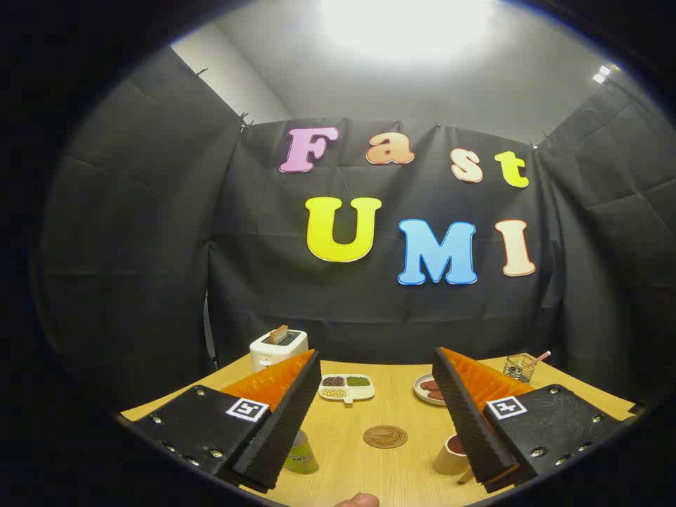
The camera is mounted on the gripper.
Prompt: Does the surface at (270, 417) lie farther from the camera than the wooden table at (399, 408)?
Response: No.

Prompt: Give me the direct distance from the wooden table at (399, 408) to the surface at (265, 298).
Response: Roughly 70.7 centimetres.

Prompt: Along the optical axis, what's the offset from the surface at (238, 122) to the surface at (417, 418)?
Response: Roughly -74.5 centimetres.

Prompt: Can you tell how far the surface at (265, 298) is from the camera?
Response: Roughly 93.0 centimetres.

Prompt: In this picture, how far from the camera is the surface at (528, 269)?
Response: Roughly 77.9 centimetres.

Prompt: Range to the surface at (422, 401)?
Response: Roughly 45.0 centimetres.

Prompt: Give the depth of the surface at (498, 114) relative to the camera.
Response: Roughly 139.7 centimetres.

